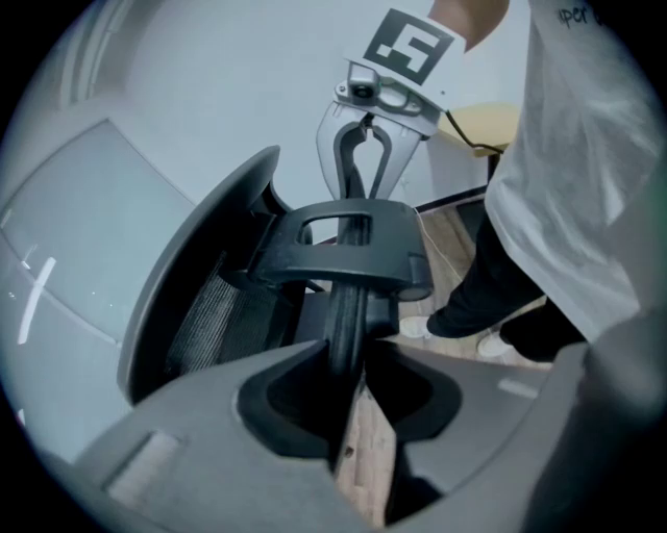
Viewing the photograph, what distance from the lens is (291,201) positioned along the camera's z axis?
1193 millimetres

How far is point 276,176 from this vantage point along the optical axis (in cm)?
102.2

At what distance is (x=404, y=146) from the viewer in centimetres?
12.0

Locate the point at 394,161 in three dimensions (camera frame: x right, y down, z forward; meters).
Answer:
(0.057, -0.103, 0.131)

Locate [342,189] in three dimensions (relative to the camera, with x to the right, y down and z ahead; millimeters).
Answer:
(7, -80, 154)

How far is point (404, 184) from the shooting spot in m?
1.08

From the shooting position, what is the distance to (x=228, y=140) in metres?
0.78

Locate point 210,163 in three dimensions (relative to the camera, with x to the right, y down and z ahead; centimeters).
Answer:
(-97.5, -80.2, 89.4)

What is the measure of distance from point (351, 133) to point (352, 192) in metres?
0.07

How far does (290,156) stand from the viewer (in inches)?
35.98

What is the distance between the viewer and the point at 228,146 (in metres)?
0.81

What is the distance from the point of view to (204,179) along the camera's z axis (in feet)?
3.25

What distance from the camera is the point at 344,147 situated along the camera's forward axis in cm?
14.4
